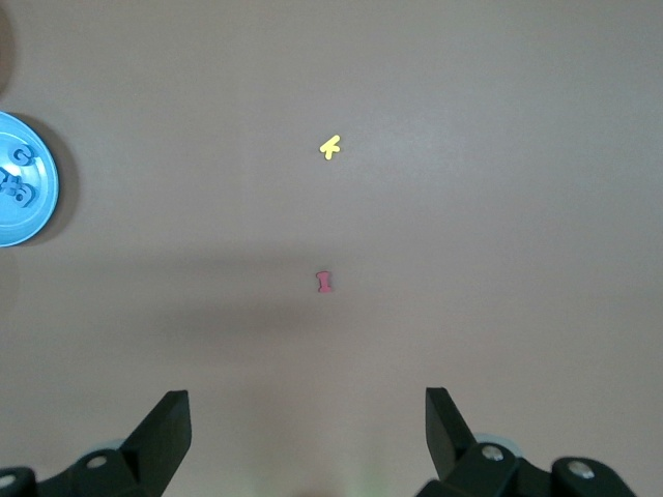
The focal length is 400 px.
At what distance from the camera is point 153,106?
58.1 centimetres

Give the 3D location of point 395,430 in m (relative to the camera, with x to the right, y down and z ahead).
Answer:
(0.101, 0.299, 0.662)

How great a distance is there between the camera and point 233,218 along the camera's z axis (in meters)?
0.61

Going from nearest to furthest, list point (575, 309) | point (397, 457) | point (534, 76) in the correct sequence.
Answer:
point (534, 76)
point (575, 309)
point (397, 457)

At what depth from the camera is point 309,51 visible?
568 millimetres

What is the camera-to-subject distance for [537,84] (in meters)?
0.57

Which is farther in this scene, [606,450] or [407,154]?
[606,450]

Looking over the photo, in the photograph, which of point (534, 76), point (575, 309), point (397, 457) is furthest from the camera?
point (397, 457)

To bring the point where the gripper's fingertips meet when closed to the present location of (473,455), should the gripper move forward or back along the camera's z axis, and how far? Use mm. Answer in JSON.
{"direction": "back", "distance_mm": 60}

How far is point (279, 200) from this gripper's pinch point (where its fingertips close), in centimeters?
46.3

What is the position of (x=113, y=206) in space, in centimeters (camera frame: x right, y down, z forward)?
(-33.5, -6.6, 60.5)

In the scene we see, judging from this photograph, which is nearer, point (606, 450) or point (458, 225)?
point (458, 225)

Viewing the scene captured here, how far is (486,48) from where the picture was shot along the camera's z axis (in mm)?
567

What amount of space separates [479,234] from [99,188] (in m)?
0.58

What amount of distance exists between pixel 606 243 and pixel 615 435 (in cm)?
32.6

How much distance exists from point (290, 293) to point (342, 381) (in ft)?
0.55

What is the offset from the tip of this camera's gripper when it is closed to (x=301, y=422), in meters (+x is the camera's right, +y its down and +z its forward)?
(-0.042, 0.226, 0.497)

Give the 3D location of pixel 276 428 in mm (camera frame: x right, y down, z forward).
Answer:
(-96, 295, 662)

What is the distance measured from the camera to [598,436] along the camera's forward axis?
66.1cm

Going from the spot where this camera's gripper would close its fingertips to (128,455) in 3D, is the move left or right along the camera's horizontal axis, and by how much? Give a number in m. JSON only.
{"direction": "left", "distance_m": 0.047}

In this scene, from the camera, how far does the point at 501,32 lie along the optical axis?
1.849ft

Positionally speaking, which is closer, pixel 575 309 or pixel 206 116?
pixel 206 116

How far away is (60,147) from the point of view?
23.25 inches

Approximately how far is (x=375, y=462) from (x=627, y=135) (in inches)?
25.42

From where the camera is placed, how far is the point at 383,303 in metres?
0.63

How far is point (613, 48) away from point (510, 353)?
474 millimetres

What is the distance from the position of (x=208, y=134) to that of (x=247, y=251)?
7.14 inches
